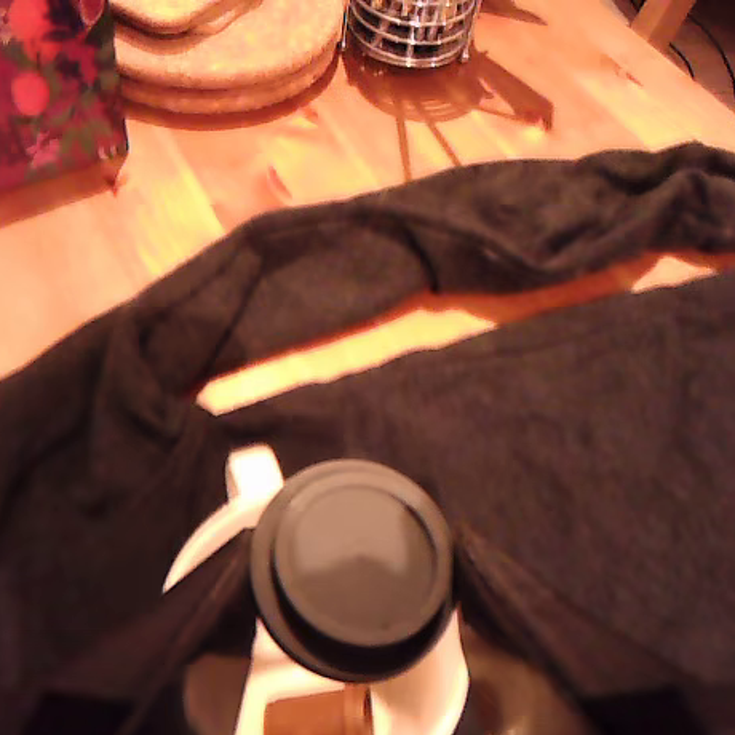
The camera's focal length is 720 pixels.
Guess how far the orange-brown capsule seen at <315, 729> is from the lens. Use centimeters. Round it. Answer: I'd estimate 22cm.
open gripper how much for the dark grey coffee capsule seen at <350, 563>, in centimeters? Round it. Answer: 3cm wide.
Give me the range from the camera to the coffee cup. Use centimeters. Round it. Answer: About 22cm from the camera.
